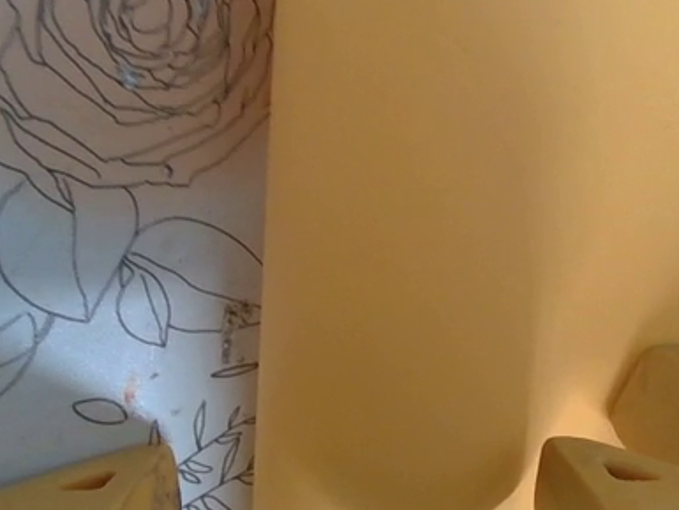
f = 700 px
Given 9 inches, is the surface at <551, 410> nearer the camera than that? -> yes
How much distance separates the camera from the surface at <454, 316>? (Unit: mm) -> roughly 93 millimeters
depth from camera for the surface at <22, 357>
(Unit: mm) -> roughly 77 millimeters
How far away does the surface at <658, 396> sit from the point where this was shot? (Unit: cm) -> roughly 11 centimeters
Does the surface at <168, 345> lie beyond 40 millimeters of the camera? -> yes
